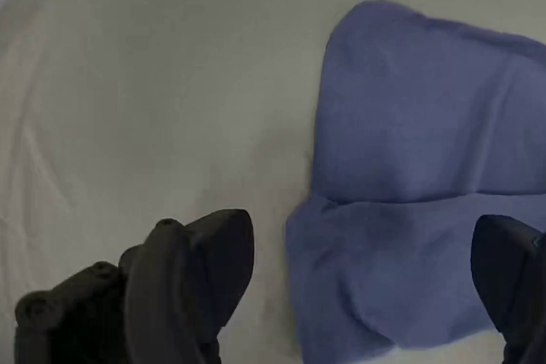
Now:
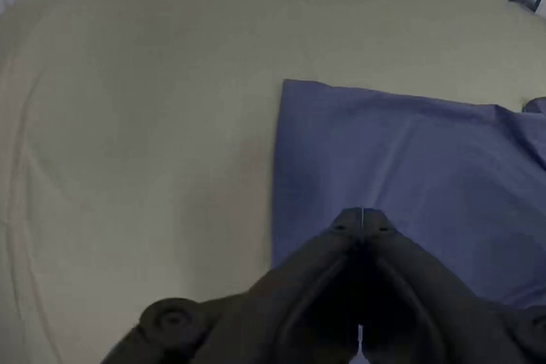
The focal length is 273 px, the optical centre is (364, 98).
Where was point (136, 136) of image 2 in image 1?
[154, 127]
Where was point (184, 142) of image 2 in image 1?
[215, 140]
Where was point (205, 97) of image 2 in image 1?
[246, 83]
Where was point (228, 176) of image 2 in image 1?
[273, 192]
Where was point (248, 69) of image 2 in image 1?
[302, 52]
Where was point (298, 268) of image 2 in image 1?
on the gripper
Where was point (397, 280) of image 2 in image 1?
on the gripper
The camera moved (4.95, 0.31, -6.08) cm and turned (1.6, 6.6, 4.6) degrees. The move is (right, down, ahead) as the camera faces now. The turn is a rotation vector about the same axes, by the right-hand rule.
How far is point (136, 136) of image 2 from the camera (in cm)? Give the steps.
Match in image 1: (154, 127)
Lens distortion: too large to triangulate
Depth: about 22.1 cm
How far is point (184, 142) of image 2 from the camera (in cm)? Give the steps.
Match in image 1: (215, 140)
Lens distortion: too large to triangulate
Depth: about 23.8 cm
